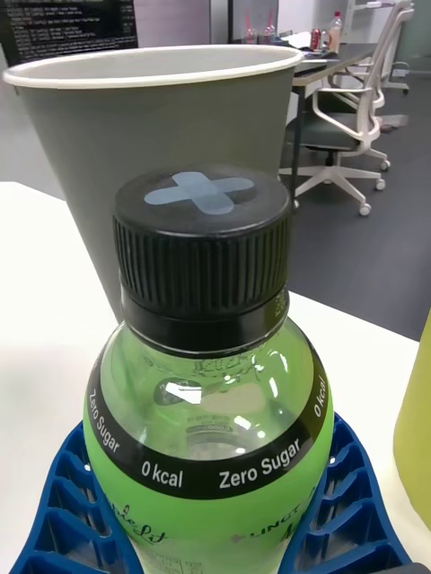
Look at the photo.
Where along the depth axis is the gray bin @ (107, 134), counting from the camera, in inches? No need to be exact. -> 8 in or so.
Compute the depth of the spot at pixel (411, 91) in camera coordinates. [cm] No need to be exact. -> Estimated at 438 cm.
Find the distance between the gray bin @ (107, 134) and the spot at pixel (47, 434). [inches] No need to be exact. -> Looks like 9 in.
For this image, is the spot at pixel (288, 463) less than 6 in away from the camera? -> yes
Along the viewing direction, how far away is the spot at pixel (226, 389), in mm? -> Estimated at 79 mm.
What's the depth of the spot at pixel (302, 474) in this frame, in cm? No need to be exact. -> Around 8 cm.
